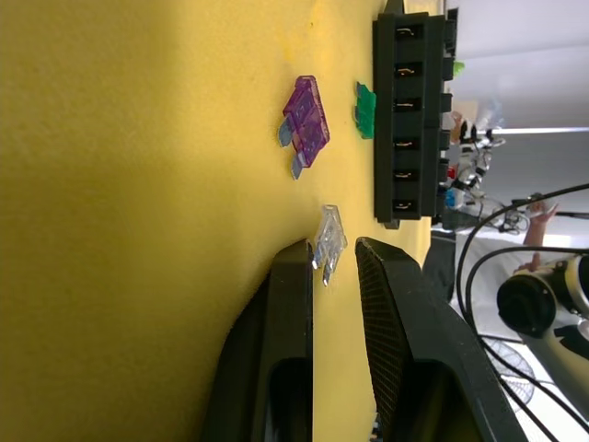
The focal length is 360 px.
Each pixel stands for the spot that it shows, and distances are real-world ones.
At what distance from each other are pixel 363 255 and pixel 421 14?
0.398 ft

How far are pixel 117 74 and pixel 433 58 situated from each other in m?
0.148

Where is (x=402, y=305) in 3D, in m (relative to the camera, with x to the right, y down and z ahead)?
(0.020, 0.016, 0.065)

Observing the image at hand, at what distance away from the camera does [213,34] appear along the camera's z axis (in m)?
0.067

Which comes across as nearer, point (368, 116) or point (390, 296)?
point (390, 296)

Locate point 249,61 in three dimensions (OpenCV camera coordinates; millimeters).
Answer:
(-10, -34, 77)

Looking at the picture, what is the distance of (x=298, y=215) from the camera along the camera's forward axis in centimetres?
10.1

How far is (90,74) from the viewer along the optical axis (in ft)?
0.158

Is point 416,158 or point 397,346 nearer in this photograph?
point 397,346

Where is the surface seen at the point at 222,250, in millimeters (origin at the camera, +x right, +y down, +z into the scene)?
(-14, 6, 71)

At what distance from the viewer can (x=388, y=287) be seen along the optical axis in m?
0.070

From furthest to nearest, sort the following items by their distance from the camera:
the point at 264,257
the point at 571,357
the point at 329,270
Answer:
1. the point at 571,357
2. the point at 329,270
3. the point at 264,257

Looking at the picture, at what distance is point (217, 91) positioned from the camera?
69 mm

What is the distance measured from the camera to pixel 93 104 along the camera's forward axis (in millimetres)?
49

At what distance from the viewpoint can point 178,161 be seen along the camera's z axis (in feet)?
0.202

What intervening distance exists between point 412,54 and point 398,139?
0.125 ft

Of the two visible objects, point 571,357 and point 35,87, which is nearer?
point 35,87

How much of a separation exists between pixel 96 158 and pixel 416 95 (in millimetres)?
151

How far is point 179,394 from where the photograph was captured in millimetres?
63

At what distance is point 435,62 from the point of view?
0.523ft

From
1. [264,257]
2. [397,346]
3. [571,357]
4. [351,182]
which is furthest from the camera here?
[571,357]

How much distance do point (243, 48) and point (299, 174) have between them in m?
0.034
